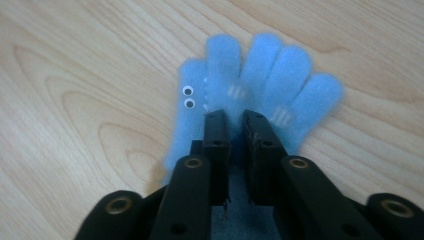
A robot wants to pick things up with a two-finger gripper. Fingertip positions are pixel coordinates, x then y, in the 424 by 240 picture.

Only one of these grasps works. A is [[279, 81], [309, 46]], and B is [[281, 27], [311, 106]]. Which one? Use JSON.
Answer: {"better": "A", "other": "slips"}

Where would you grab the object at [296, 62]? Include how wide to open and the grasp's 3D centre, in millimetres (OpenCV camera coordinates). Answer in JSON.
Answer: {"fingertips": [[277, 84], [316, 48]], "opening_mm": 36, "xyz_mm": [50, -32, 127]}

